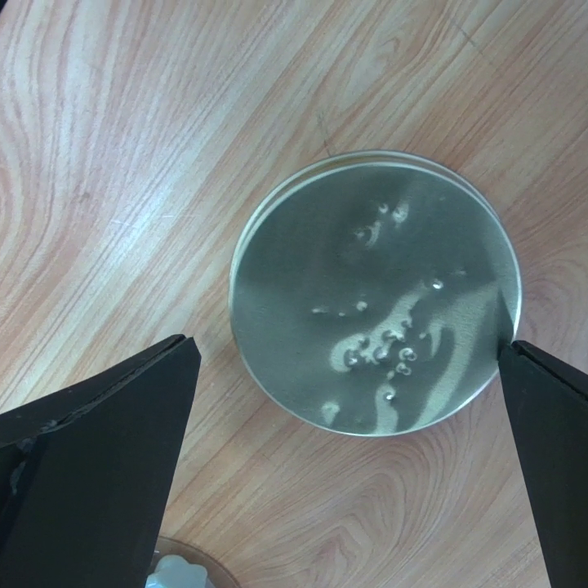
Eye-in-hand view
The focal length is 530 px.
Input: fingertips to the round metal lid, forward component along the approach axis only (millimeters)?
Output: 10 millimeters.
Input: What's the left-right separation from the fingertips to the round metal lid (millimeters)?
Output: 8 millimeters to the right.
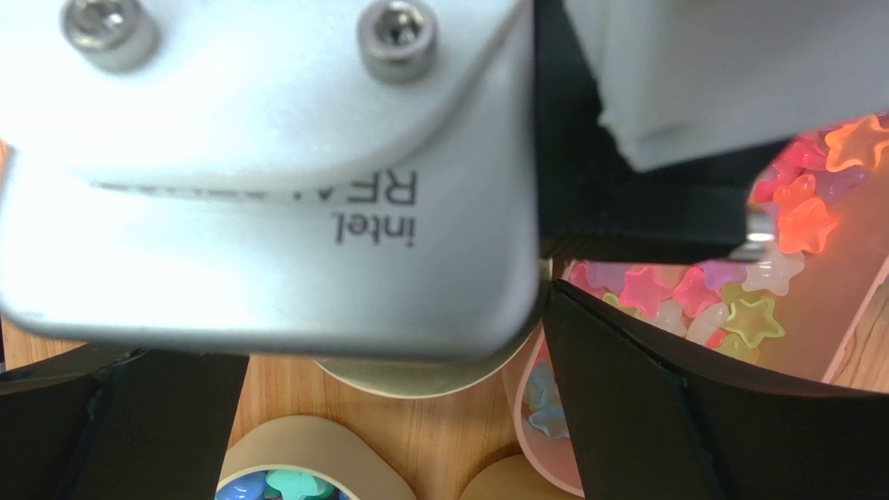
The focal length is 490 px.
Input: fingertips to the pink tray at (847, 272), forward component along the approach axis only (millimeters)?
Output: 35 millimeters.
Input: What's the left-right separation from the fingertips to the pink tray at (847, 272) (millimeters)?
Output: 187 millimeters to the right.
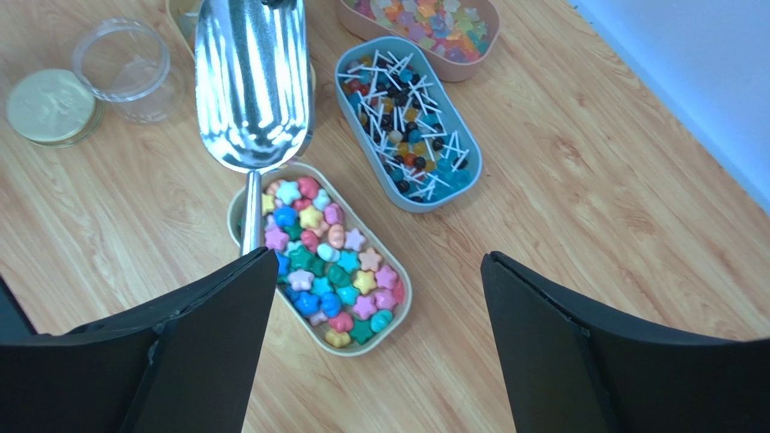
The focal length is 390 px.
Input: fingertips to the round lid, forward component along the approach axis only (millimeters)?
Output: 258 millimeters.
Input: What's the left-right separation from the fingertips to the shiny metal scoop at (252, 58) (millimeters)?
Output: 64 millimeters to the left.
